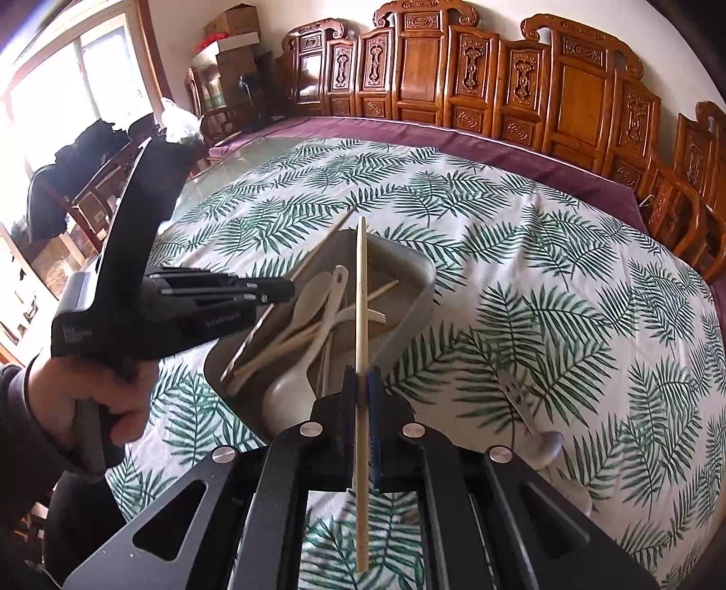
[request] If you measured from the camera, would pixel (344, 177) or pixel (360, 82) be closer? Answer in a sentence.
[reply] Out of pixel (344, 177) and pixel (360, 82), closest to the camera is pixel (344, 177).
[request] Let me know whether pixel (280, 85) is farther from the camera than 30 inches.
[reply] Yes
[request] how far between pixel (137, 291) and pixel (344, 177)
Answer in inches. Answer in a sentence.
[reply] Pixel (137, 291) and pixel (344, 177) sit about 18.2 inches from each other.
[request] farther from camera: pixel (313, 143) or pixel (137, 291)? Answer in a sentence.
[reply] Ranking pixel (313, 143) and pixel (137, 291) by depth, the farther comes out as pixel (313, 143).
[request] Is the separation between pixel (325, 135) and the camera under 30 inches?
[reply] No
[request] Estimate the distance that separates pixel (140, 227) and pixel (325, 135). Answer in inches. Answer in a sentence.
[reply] Taking depth into account, pixel (140, 227) and pixel (325, 135) are 45.0 inches apart.
